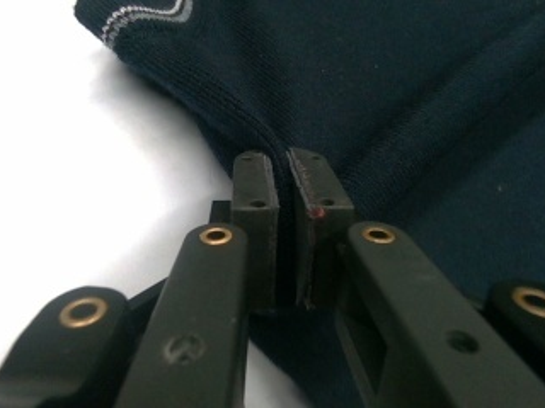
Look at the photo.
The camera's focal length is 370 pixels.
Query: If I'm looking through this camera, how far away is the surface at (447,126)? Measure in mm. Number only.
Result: 163
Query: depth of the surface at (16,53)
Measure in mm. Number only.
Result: 157
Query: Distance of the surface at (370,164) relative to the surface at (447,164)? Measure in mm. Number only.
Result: 48
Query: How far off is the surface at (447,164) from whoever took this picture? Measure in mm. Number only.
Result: 169
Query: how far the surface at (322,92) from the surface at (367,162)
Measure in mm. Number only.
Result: 40
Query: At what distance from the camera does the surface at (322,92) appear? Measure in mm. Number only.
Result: 162
